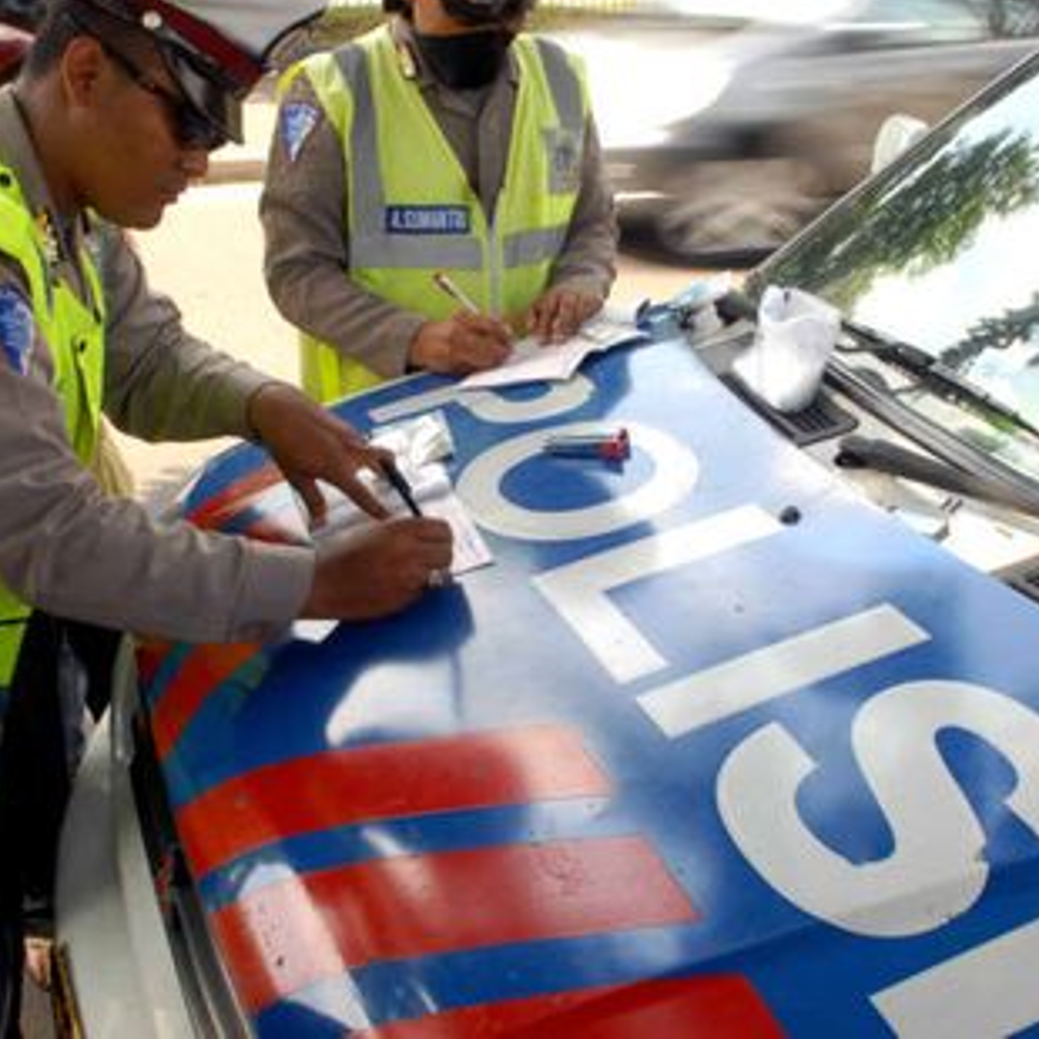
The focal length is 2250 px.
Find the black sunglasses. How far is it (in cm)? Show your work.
Pixel: (175, 105)
Edge pixels: (95, 35), (222, 145)
Size in pixels = √((222 − 95)² + (145 − 35)²) = 168 px
Actual size ≈ 16.7 cm
Distance from the camera = focal length × actual size ÷ size in pixels = 2250 × 16.7 ÷ 168 = 223.7 cm
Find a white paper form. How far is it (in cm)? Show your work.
Pixel: (554, 356)
Edge pixels: (460, 387), (641, 333)
Size in pixels = √((641 − 460)² + (387 − 333)²) = 189 px
Actual size ≈ 22.1 cm
Distance from the camera = focal length × actual size ÷ size in pixels = 2250 × 22.1 ÷ 189 = 263.1 cm
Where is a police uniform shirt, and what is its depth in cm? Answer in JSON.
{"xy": [28, 444], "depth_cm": 206.9}
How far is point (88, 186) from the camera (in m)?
2.268
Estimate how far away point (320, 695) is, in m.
2.054
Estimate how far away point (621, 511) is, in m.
2.232
